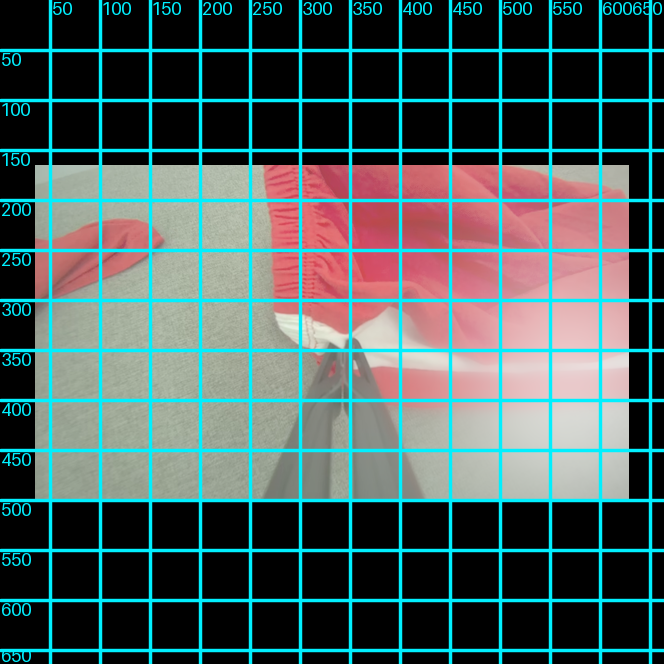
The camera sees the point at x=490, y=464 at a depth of 12.8 centimeters.
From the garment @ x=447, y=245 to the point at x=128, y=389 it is 18.2 centimeters.
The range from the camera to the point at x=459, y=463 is 12.7 centimeters.
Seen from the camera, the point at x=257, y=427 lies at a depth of 12.5 centimeters.
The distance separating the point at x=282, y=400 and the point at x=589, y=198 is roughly 21.6 centimeters.
